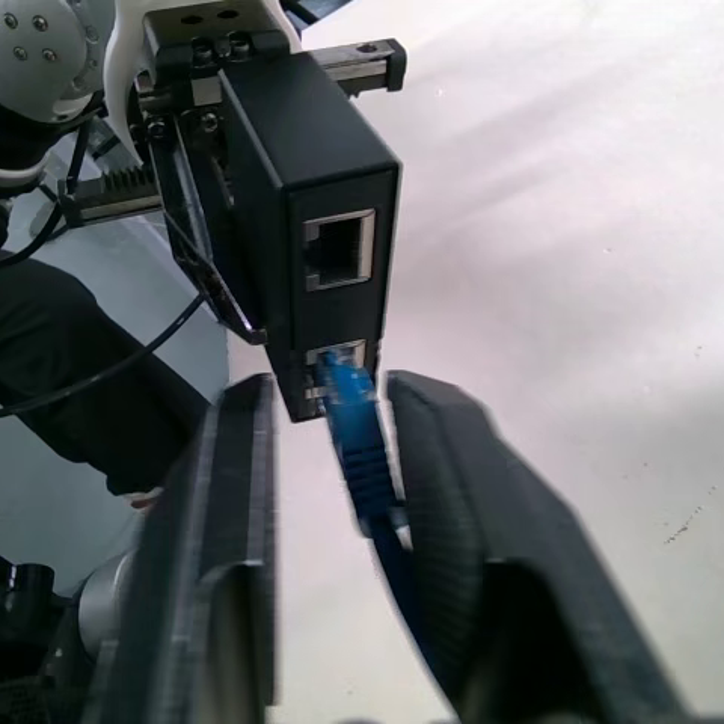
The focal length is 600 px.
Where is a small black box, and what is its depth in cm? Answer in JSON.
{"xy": [314, 177], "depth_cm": 8.5}
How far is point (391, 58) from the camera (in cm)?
15.0
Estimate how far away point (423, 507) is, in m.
0.073
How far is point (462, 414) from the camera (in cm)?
8.0
